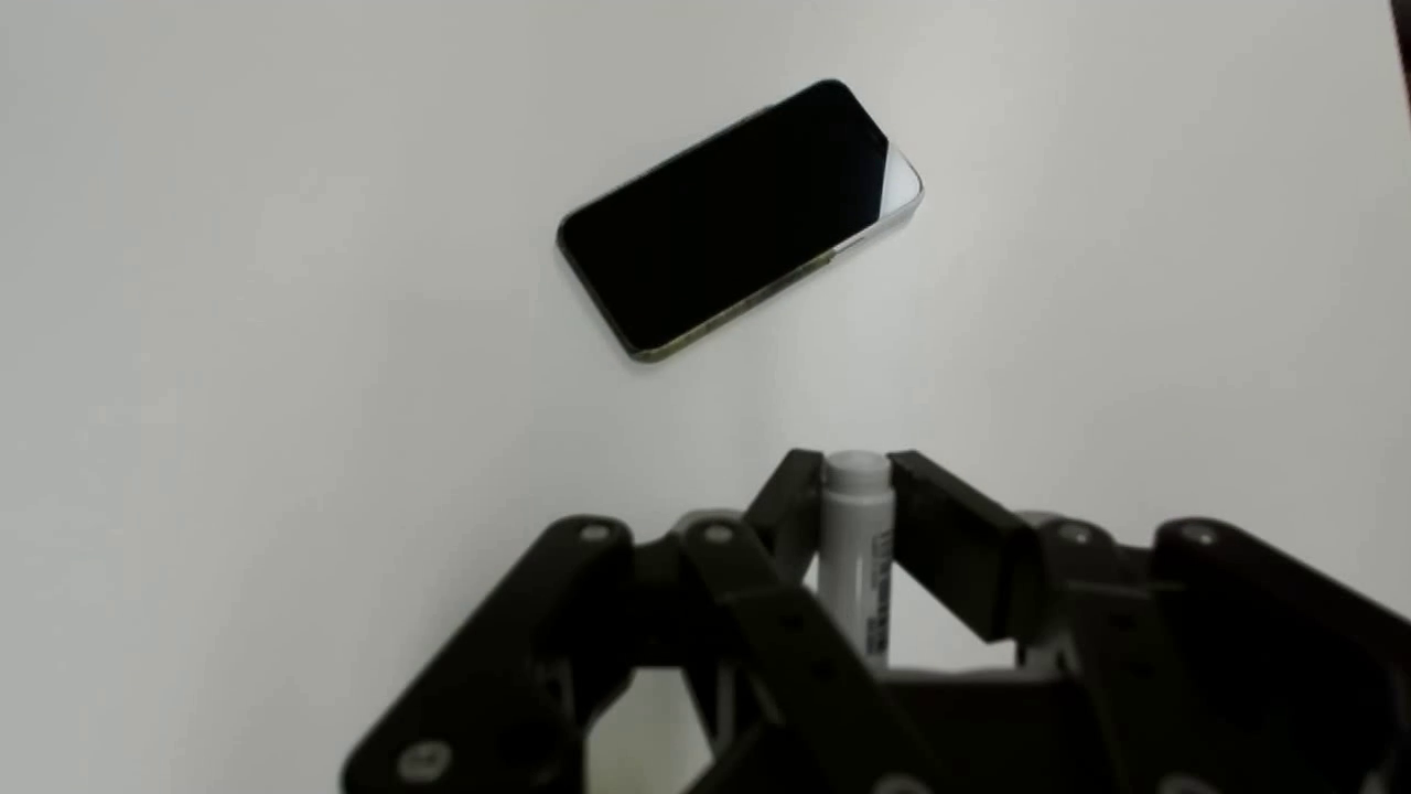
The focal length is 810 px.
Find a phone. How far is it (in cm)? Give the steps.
Position in the image: (796, 183)
Edge pixels: (593, 299), (881, 132)
Size in pixels = √((881 − 593)² + (299 − 132)²) = 333 px
True size ≈ 14.8 cm
Depth = focal length × true size ÷ size in pixels = 810 × 14.8 ÷ 333 = 36.0 cm
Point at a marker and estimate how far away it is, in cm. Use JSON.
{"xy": [860, 497], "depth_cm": 15.3}
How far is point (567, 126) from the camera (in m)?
0.363
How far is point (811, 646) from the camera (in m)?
0.093
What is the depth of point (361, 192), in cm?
35.1
